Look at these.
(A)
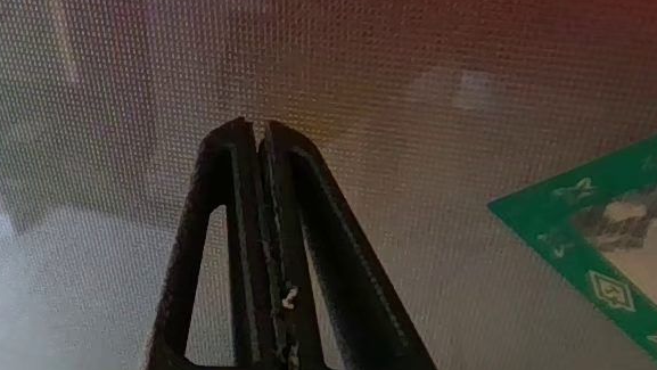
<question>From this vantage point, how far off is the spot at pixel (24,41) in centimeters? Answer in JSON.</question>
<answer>{"estimate_cm": 30.4}</answer>
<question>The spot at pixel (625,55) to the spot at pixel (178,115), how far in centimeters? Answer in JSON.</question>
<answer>{"estimate_cm": 17.6}</answer>
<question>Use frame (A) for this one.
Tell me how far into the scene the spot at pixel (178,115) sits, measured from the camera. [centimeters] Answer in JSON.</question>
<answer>{"estimate_cm": 32.3}</answer>
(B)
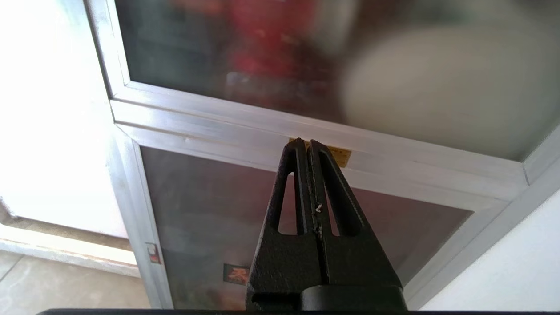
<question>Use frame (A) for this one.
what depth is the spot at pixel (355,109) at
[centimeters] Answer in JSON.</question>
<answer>{"estimate_cm": 30.8}</answer>
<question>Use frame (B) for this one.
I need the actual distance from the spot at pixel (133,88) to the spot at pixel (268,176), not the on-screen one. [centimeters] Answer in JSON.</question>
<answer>{"estimate_cm": 21.2}</answer>
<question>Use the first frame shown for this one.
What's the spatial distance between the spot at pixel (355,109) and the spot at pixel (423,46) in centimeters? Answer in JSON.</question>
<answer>{"estimate_cm": 3.9}</answer>
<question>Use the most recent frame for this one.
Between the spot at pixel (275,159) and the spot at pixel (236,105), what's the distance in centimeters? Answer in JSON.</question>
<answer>{"estimate_cm": 8.8}</answer>
